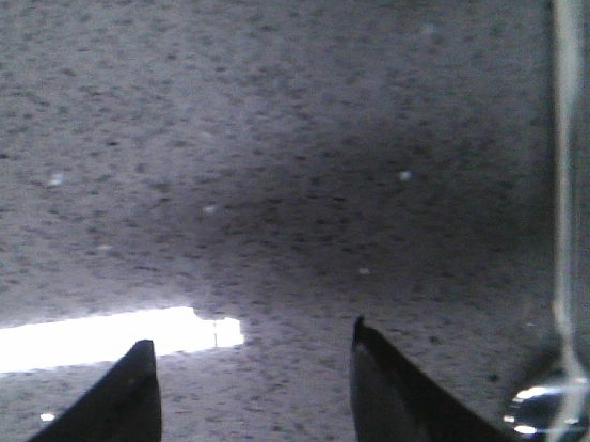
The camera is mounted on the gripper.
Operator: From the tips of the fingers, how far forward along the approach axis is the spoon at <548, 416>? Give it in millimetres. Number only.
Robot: 63
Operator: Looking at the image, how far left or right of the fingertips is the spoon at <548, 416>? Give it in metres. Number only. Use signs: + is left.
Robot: -0.110
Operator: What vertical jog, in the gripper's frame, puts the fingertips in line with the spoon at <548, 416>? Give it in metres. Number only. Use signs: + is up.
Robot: -0.064
